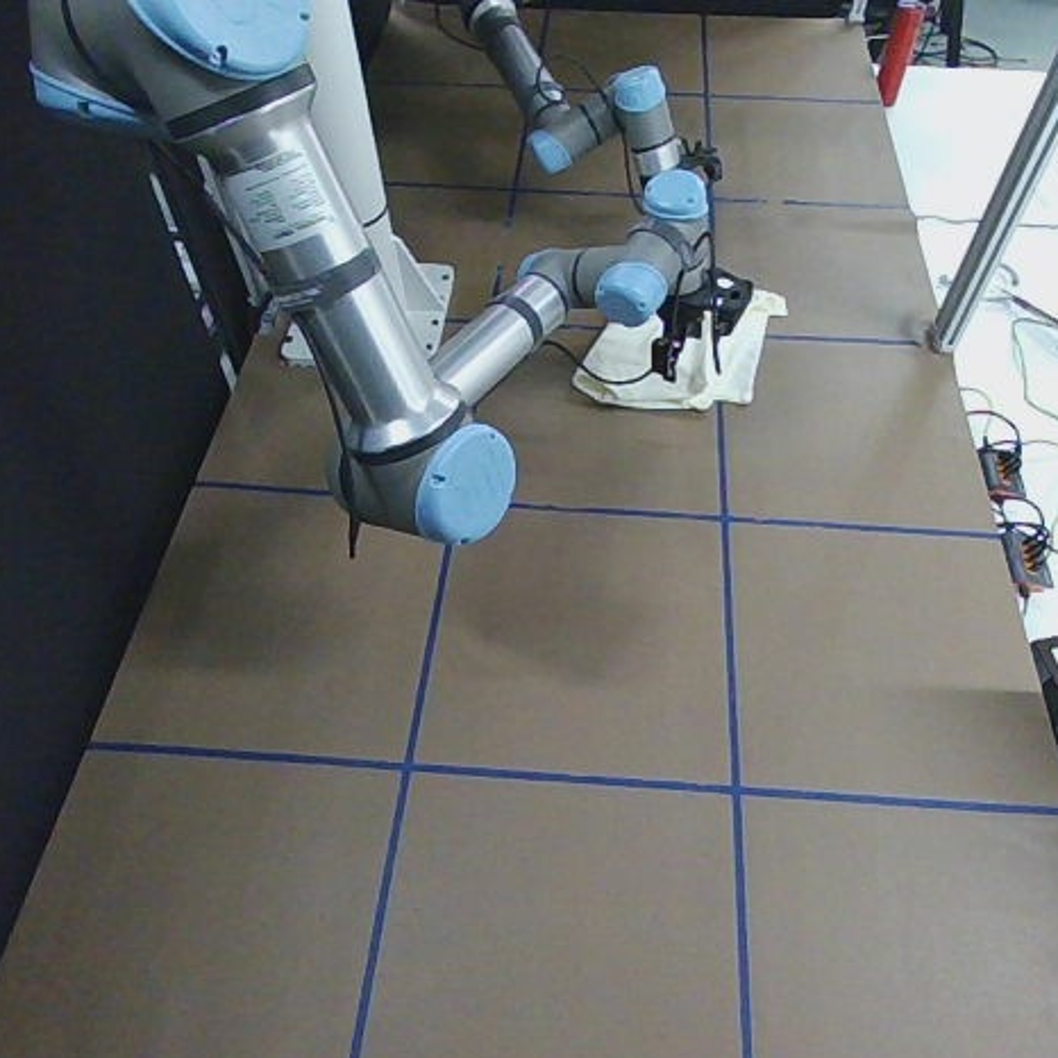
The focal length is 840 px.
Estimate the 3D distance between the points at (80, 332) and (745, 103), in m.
1.522
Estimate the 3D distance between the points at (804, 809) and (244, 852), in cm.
65.4
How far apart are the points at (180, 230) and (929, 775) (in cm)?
129.0
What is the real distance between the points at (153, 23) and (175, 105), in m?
0.055
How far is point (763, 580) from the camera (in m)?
1.179
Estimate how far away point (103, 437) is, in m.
1.097
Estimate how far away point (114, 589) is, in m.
1.162
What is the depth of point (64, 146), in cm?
95.9
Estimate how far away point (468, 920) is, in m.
0.923
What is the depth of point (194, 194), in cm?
126.7
